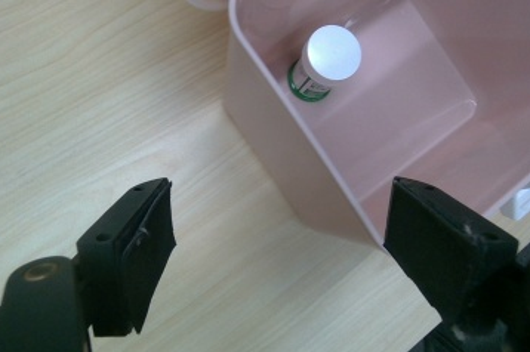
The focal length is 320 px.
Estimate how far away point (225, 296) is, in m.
0.256
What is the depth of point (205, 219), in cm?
25.8
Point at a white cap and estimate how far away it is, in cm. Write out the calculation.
Pixel: (332, 51)
Endpoints: (310, 76), (352, 34)
Size in the image = √((352 − 310)² + (76 − 34)²) = 59 px
Physical size ≈ 4.2 cm
Distance from the camera = focal length × physical size / size in the image = 320 × 4.2 / 59 = 22.8 cm
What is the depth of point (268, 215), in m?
0.266
